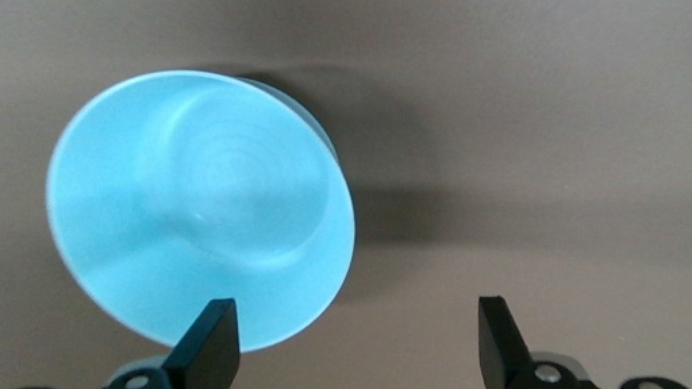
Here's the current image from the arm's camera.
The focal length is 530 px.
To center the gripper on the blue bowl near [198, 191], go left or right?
left
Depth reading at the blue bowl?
252 millimetres
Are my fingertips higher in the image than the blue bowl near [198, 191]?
no
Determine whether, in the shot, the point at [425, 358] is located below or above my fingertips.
below
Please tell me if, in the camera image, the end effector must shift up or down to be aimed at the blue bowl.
up
